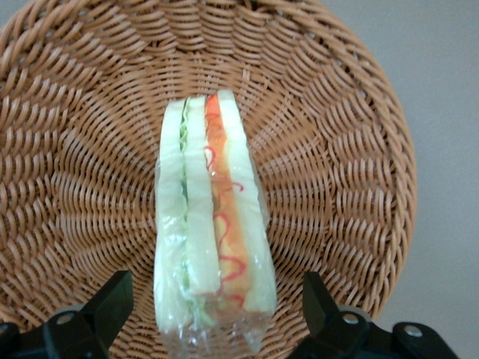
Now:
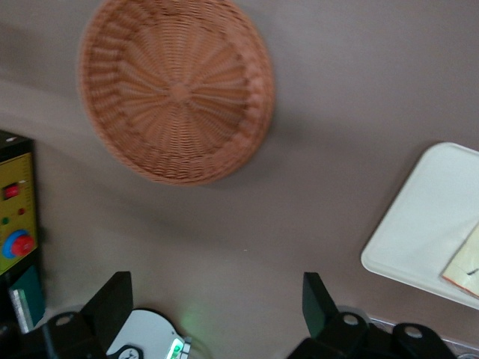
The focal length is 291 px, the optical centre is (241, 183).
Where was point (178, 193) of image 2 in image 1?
out of view
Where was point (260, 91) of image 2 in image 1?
[380, 218]
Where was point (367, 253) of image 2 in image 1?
out of view
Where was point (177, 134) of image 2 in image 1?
hidden
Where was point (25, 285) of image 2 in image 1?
out of view
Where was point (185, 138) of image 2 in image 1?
hidden
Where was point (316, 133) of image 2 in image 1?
[444, 286]
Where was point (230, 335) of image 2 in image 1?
out of view
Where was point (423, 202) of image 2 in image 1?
out of view
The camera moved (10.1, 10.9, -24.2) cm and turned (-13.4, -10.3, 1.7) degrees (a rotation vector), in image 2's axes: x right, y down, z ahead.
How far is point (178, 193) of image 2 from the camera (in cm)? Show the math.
Same point in image 1: out of view, so can't triangulate
Depth by eye ≈ 55.4 cm
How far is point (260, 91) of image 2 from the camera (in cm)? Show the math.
Same point in image 1: (380, 218)
Lens distortion: small
Corrected for the turn = (380, 218) rotated by (13.4, 10.3, -1.7) degrees = (451, 144)
Disparity in x = 451 - 260 = 191 px
Pixels from centre = 451 - 241 = 210 px
Depth = (focal length * move right - pixels from centre * move ahead) / disparity = (291 * 10.1 - 210 * (-24.2)) / 191 = (2939.1 - (-5082)) / 191 = 8021.1 / 191 = 42.0 cm
